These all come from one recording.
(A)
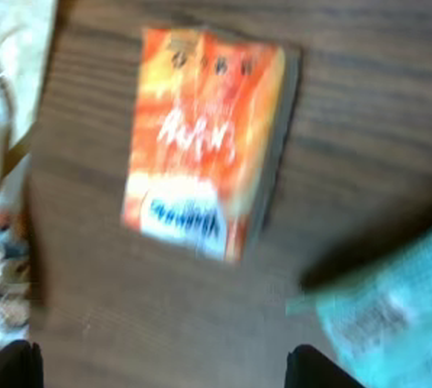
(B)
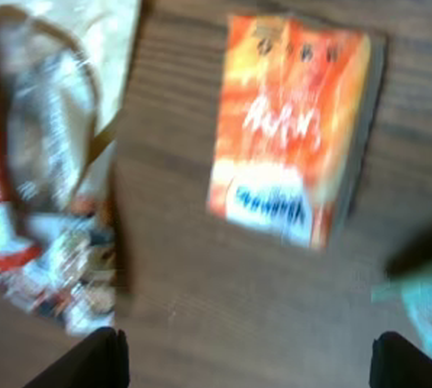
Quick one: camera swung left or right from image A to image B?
left
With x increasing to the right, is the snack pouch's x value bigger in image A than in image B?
no
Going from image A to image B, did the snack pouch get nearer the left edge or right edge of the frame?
right edge
